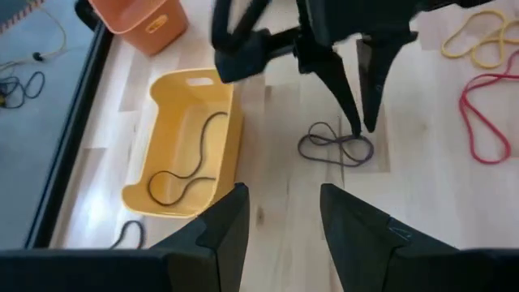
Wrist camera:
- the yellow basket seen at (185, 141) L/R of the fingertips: Left
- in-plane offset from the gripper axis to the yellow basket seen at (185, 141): Left 0.104 meters / down 0.046 meters
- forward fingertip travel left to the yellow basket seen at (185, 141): 0.206 meters
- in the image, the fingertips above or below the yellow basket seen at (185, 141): Below
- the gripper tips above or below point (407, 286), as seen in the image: Above
